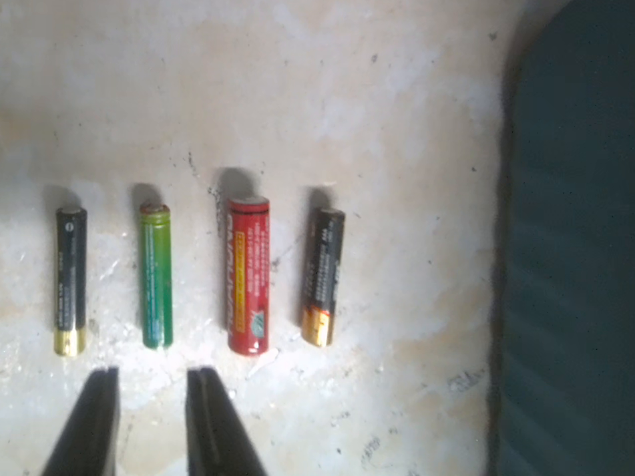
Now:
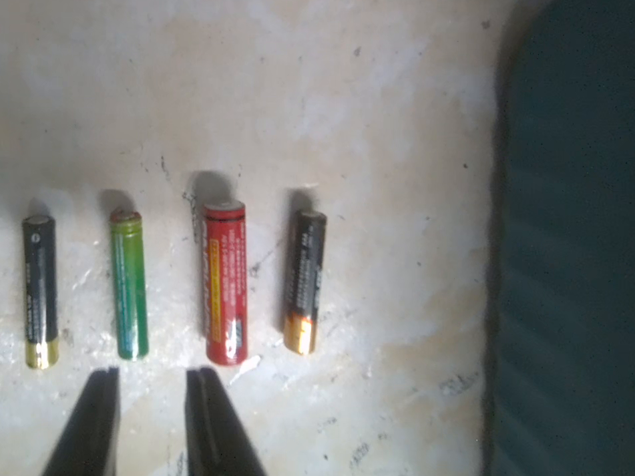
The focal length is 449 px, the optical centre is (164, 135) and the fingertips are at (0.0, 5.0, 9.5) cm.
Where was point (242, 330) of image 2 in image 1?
[265, 321]
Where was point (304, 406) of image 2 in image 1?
[319, 400]
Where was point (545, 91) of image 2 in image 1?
[550, 98]
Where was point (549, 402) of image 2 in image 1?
[557, 393]
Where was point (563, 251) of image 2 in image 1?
[569, 248]
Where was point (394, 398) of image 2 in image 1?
[405, 393]
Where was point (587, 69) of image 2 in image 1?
[591, 77]
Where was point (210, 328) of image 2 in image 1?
[234, 319]
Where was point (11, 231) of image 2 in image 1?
[43, 221]
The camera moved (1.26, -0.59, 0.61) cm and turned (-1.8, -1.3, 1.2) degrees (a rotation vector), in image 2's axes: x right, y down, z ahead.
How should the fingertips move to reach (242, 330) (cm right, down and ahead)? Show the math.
Match in image 1: (265, 321)
Lens distortion: small
With the camera's turn undone = (265, 321) rotated by (1.8, 1.3, -1.2) degrees = (278, 303)
Shift in x = 278 - 242 = 36 px
Pixels from centre = 278 - 164 = 114 px
Depth = (focal length * move right - pixels from centre * move ahead) / shift = (449 * 1.26 - 114 * 0.61) / 36 = (565.74 - 69.54) / 36 = 496.2 / 36 = 13.8 cm
Right of the camera: about 2.4 cm
Down from the camera: about 5.6 cm
Offset = (right, down, depth) - fingertips = (2.4, 5.6, 13.8) - (0.0, 5.0, 9.5) = (2.4, 0.6, 4.3) cm
If I closed now, would that point be between the fingertips? no
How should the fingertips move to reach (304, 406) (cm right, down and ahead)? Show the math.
Match in image 1: (319, 400)
Lens distortion: small
With the camera's turn undone = (319, 400) rotated by (1.8, 1.3, -1.2) degrees = (333, 380)
Shift in x = 333 - 304 = 29 px
Pixels from centre = 333 - 164 = 169 px
Depth = (focal length * move right - pixels from centre * move ahead) / shift = (449 * 1.26 - 169 * 0.61) / 29 = (565.74 - 103.09) / 29 = 462.65 / 29 = 16.0 cm
Right of the camera: about 5.0 cm
Down from the camera: about 9.1 cm
Offset = (right, down, depth) - fingertips = (5.0, 9.1, 16.0) - (0.0, 5.0, 9.5) = (5.0, 4.1, 6.5) cm
If I closed now, would that point be between the fingertips? no
